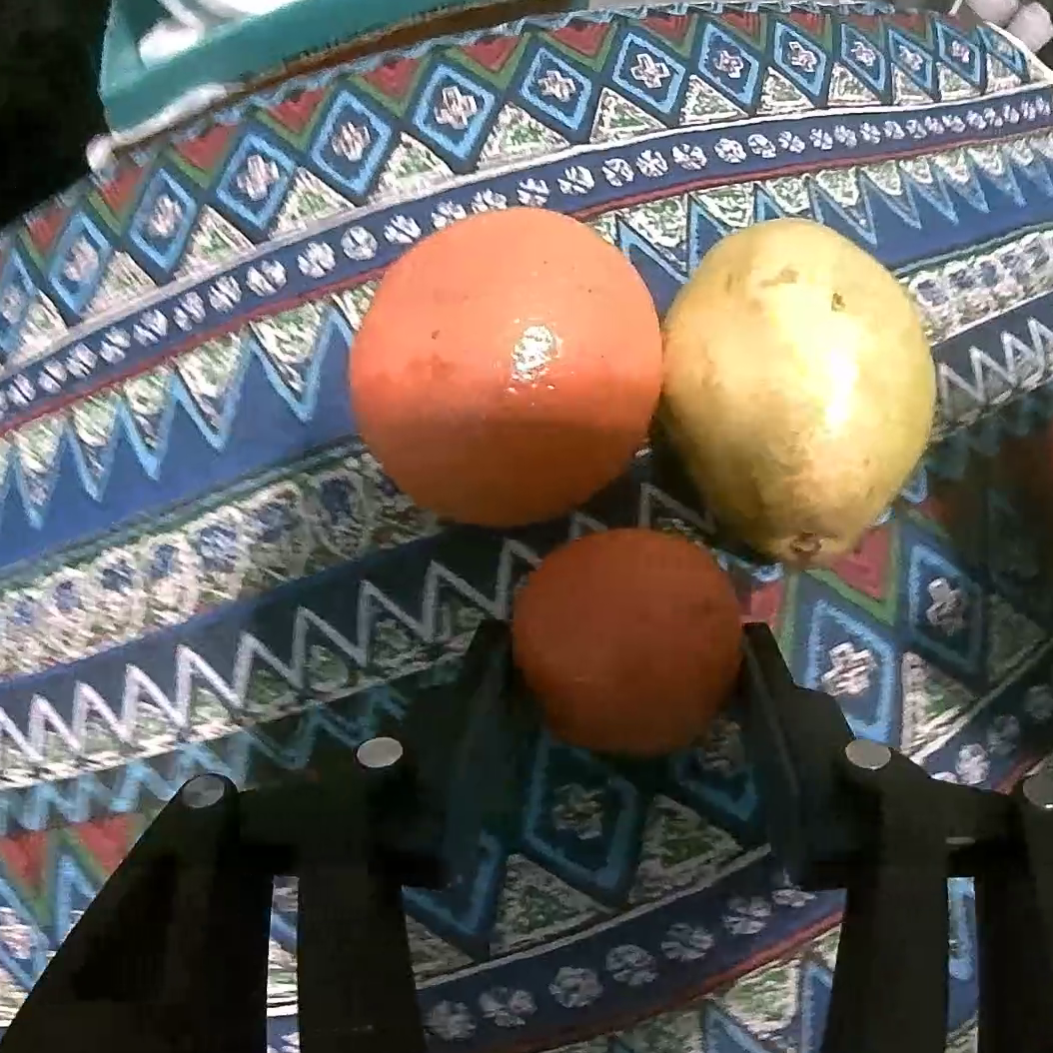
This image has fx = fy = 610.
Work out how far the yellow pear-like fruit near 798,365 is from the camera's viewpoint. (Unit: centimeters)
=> 10.7 cm
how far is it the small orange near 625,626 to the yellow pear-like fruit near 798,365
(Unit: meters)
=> 0.056 m
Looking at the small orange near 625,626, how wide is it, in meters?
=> 0.041 m
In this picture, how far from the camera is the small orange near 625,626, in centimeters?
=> 10.1 cm
